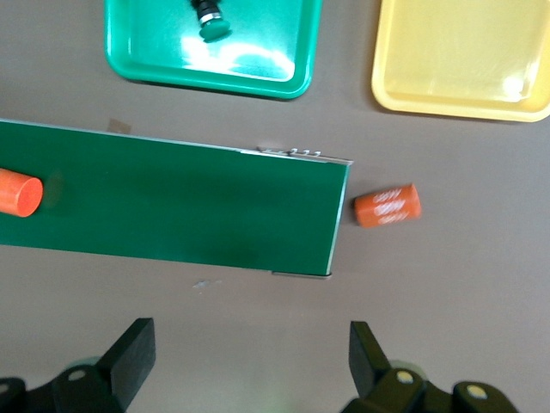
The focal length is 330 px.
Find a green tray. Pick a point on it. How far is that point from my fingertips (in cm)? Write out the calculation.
Where the fingertips would meet: at (255, 329), depth ~ 16.4 cm
Green tray: at (153, 42), depth ~ 41.9 cm
Ahead = object depth - fingertip depth = 41.9 - 16.4 = 25.5 cm
Right of the fingertips ~ -14.7 cm
Down from the fingertips ~ -27.0 cm
Straight-line distance = sqrt(ahead**2 + right**2 + down**2) = sqrt(25.5**2 + (-14.7)**2 + (-27.0)**2) = 39.9 cm
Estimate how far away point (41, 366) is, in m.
0.53
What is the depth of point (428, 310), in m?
0.55
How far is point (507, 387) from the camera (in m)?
0.61
